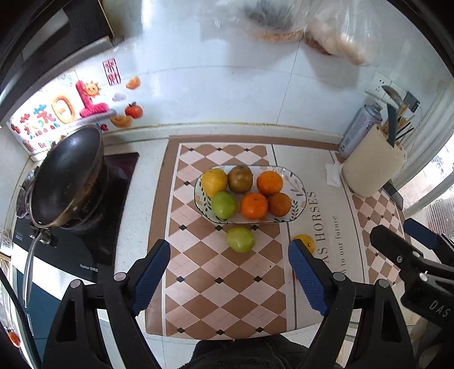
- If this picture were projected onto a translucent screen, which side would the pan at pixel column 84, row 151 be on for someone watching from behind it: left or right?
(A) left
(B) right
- B
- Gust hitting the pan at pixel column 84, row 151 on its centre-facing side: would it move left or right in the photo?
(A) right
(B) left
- B
